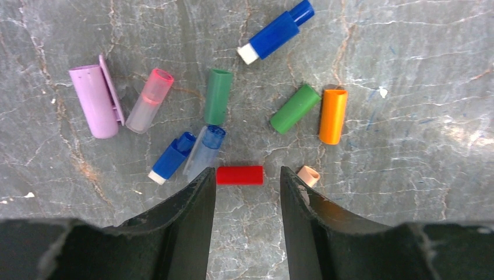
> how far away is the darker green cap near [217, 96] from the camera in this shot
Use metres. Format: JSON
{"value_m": 0.139}
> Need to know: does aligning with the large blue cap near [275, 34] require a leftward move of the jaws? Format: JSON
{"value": false}
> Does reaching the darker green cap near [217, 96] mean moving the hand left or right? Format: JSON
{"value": "left"}
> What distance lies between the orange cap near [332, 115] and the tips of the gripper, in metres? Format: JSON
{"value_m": 0.059}
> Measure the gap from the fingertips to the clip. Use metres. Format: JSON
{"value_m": 0.091}
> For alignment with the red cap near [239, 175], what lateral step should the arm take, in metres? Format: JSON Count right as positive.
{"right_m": -0.005}
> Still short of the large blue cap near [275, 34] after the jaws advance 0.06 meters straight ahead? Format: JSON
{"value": false}
